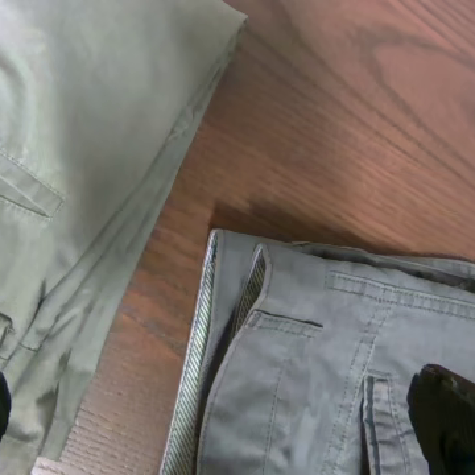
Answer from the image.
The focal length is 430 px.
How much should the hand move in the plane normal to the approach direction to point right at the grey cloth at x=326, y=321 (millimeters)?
73 right and 93 down
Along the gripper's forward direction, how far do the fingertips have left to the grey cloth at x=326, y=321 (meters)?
0.148
